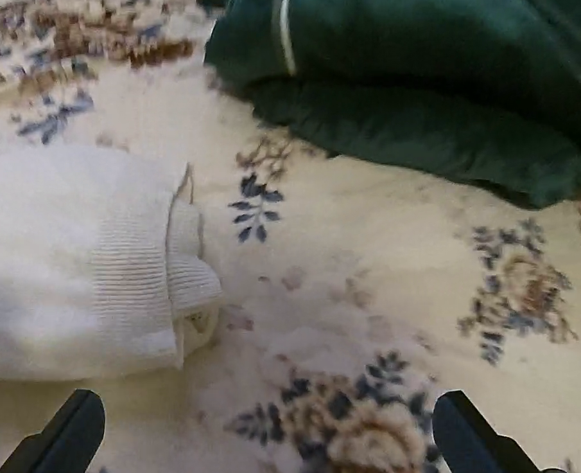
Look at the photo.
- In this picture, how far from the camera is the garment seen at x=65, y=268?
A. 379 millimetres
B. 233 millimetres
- B
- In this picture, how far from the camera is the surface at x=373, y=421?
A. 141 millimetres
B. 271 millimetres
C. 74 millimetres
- B
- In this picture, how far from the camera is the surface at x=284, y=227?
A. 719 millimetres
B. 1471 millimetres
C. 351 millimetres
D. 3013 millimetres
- C
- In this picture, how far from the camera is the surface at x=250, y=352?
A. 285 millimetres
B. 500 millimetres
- A
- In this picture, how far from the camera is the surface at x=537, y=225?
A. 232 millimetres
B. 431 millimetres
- B
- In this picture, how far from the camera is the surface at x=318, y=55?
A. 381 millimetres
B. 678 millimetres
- A
